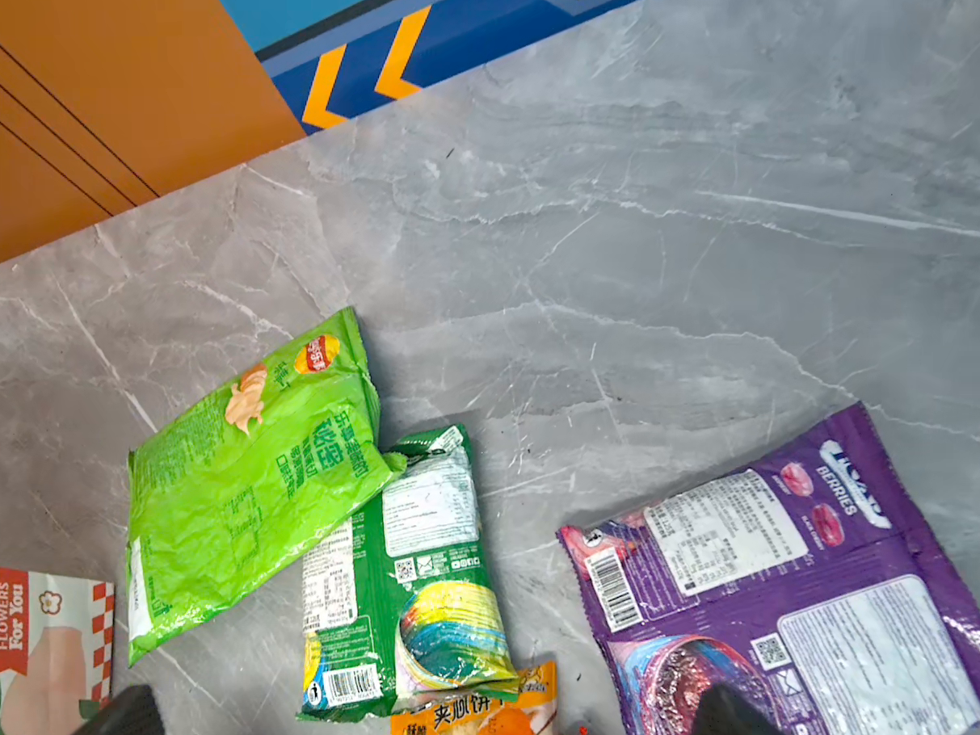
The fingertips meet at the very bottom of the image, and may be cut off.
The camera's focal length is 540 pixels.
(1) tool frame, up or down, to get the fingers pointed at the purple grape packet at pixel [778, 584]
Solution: down
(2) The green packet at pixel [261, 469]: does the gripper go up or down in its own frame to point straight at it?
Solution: down
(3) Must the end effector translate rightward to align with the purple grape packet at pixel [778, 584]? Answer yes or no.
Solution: Yes
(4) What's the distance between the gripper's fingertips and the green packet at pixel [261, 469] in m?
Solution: 0.316
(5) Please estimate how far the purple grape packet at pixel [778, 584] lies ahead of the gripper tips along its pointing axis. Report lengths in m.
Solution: 0.126
